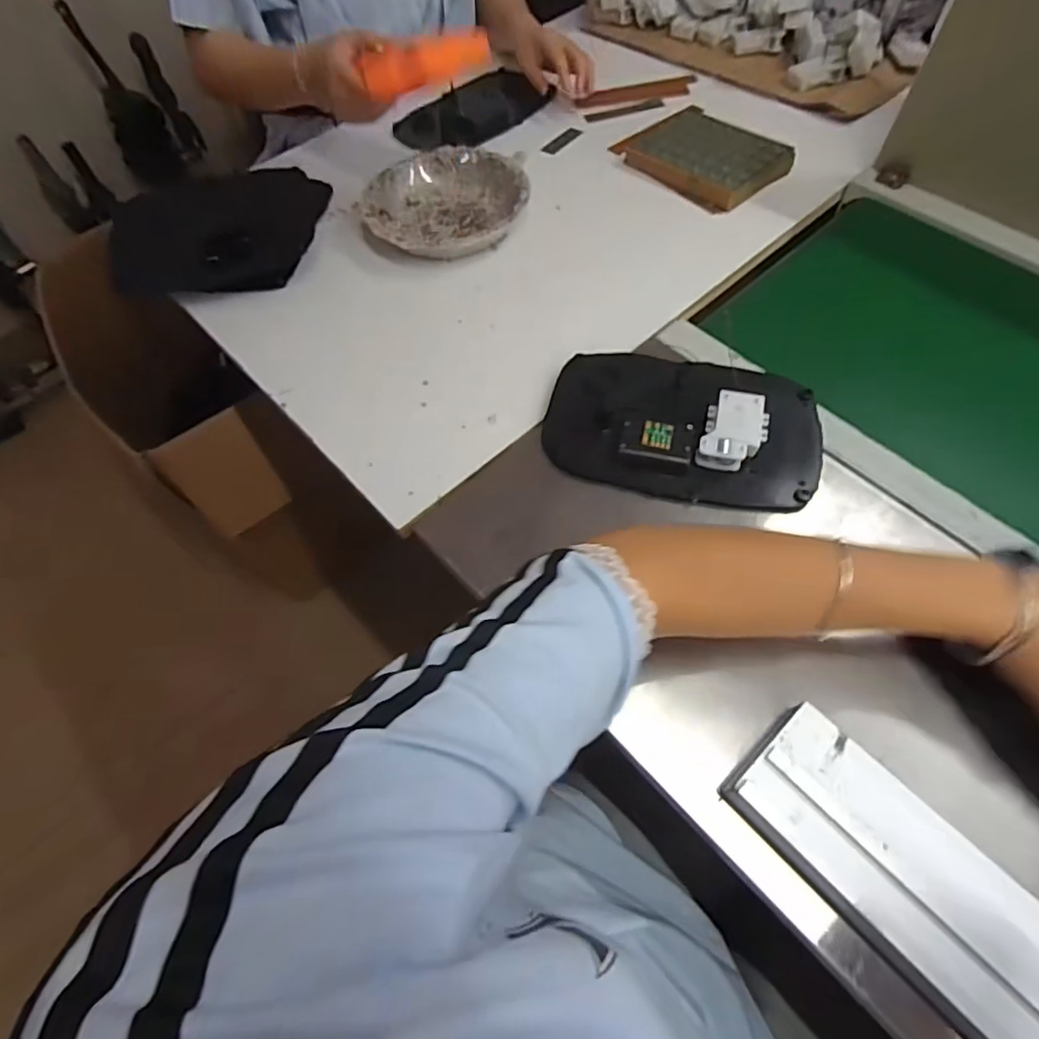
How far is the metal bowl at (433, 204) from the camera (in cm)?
69.2
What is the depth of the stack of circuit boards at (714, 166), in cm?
72.4
